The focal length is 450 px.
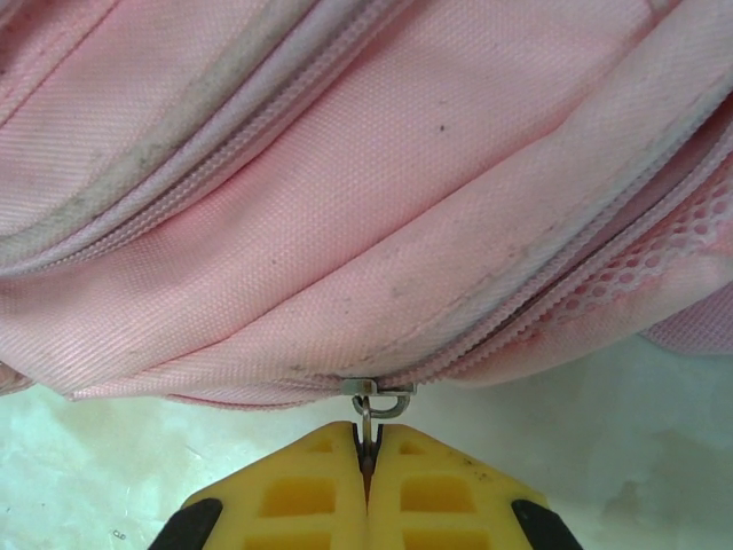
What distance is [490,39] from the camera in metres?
0.09

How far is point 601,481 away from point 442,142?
107mm

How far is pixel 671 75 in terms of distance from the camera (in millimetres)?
89

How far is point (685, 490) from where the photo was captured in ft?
0.40

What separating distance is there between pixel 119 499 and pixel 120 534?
1.2 centimetres

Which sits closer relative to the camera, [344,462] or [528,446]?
[344,462]

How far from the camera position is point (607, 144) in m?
0.09

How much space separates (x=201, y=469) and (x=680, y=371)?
0.16m

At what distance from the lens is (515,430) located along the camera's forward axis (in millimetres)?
135

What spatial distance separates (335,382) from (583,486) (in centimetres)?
8.2

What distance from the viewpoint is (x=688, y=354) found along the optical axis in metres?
0.13

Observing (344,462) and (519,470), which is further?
(519,470)

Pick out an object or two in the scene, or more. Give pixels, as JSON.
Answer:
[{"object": "mesh panel", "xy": [653, 258]}, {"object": "zipper", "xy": [538, 309]}]

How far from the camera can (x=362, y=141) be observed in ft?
0.31

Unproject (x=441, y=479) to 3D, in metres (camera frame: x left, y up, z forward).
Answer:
(-0.012, -0.031, 0.070)

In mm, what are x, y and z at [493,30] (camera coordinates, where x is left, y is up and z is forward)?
(-27, 52, 94)

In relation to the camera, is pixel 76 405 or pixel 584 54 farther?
pixel 76 405

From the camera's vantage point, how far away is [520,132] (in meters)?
0.09
